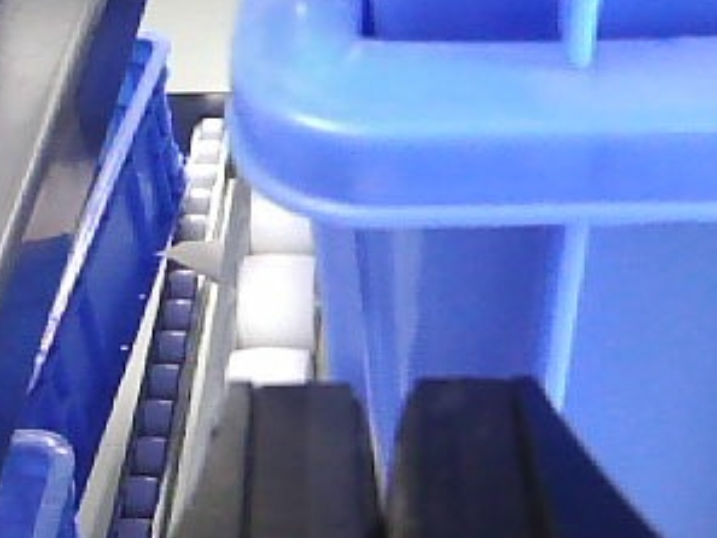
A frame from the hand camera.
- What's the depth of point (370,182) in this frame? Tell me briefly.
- Around 0.149 metres.
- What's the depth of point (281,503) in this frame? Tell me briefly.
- Around 0.097 metres.
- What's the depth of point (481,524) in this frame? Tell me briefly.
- Around 0.092 metres.
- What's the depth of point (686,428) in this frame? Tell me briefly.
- Around 0.212 metres.
